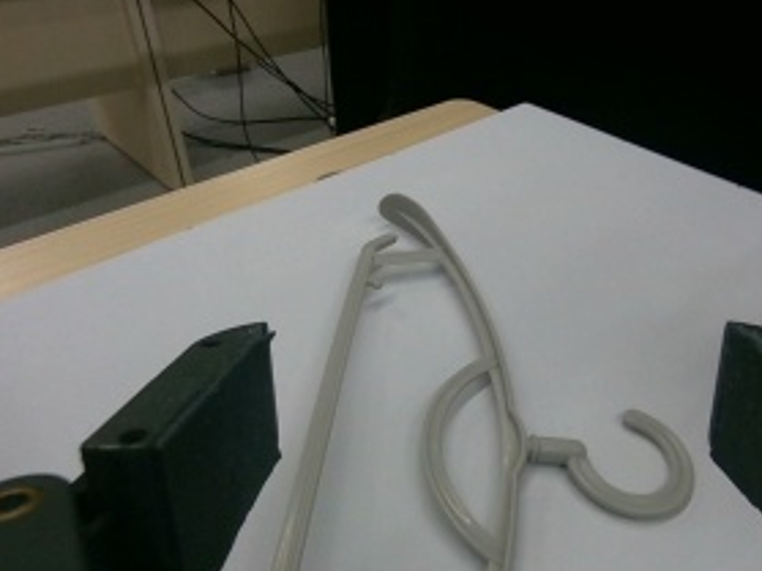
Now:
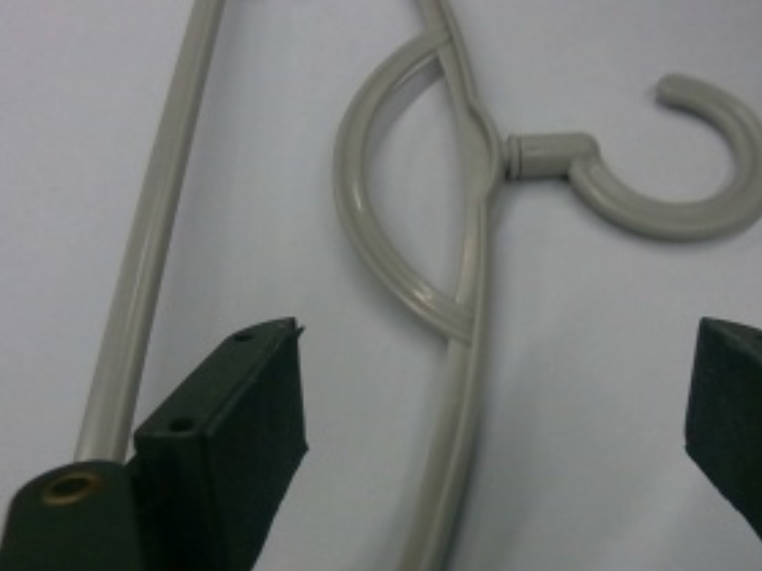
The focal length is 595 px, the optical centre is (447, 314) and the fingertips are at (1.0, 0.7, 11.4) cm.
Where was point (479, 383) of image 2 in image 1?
out of view
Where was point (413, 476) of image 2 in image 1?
out of view
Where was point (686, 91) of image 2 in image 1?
[640, 420]
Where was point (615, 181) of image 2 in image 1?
[595, 474]
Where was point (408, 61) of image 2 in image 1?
[471, 375]
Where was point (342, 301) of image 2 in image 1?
[418, 530]
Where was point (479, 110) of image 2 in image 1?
[514, 414]
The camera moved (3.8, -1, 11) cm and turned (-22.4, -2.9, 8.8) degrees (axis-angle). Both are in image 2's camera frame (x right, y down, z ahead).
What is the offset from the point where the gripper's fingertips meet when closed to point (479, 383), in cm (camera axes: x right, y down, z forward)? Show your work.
Match in image 1: out of view, so can't triangulate
Estimated depth ≈ 15.5 cm
Right of the camera = (x - centre x) × depth / focal length = (479 - 447) × 15.5 / 595 = 0.8 cm
Down from the camera = (y - centre y) × depth / focal length = (383 - 314) × 15.5 / 595 = 1.8 cm
Offset = (right, down, depth) - fingertips = (0.8, 1.8, 15.5) - (1.0, 0.7, 11.4) = (-0.2, 1.1, 4.1) cm
If I closed now, would that point be between the fingertips? no
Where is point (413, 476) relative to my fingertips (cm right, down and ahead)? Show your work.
Match in image 1: out of view, so can't triangulate
Estimated depth ≈ 14.9 cm
Right of the camera = (x - centre x) × depth / focal length = (413 - 447) × 14.9 / 595 = -0.9 cm
Down from the camera = (y - centre y) × depth / focal length = (476 - 314) × 14.9 / 595 = 4.1 cm
Offset = (right, down, depth) - fingertips = (-0.9, 4.1, 14.9) - (1.0, 0.7, 11.4) = (-1.9, 3.4, 3.5) cm
If I closed now, would that point be between the fingertips? no
